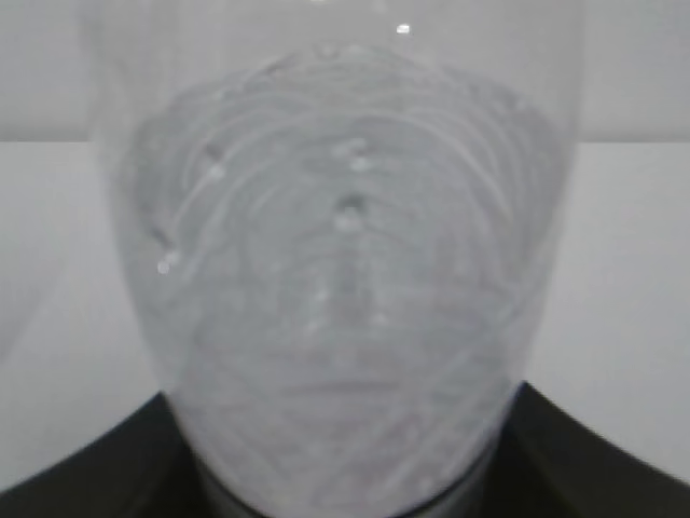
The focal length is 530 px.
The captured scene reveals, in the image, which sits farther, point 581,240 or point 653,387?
point 581,240

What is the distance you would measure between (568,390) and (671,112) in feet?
0.899

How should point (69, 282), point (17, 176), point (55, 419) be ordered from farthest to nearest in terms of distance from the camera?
point (17, 176) → point (69, 282) → point (55, 419)

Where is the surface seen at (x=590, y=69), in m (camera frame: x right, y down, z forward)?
(0.175, -0.122, 0.384)

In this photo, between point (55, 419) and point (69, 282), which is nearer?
point (55, 419)

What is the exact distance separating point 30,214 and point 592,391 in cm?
35.1

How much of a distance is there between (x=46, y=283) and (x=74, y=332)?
48mm

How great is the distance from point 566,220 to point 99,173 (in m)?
0.321

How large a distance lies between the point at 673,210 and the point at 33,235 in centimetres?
40.3

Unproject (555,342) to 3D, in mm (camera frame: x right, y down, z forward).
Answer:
(101, 50, 258)

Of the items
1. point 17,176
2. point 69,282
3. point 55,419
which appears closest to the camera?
point 55,419

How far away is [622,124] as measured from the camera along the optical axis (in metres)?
0.412

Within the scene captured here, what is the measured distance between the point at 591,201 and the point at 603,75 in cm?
10.6

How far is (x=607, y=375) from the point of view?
243 millimetres

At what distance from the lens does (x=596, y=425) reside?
22.4 centimetres

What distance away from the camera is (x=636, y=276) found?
0.291 m

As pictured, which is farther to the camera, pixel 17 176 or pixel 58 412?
pixel 17 176

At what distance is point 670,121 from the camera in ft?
1.336

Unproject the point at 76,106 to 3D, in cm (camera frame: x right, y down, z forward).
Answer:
(-21.5, -10.5, 42.2)

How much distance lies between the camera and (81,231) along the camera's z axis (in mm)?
339

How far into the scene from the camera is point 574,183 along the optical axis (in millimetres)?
362

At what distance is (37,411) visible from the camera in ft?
0.782

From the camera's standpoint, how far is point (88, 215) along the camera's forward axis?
1.155 ft
